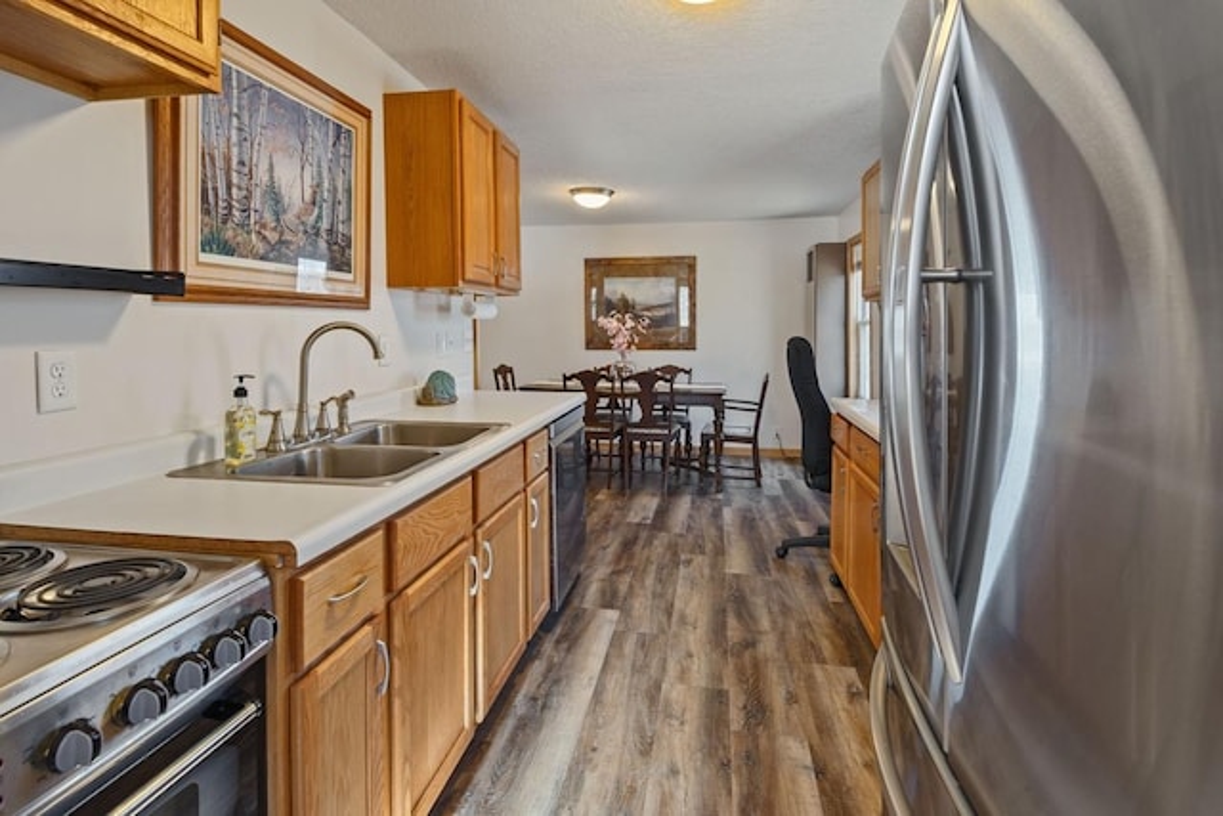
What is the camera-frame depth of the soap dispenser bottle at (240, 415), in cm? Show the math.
Opposite edges: (240, 373), (240, 464)
Physical size parallel to the image plane ≈ 21.4 cm
Size in the image = 464 - 373 = 91 px
Focal length ≈ 730 px
Depth = focal length · physical size / size in the image = 730 · 21.4 / 91 = 171.7 cm
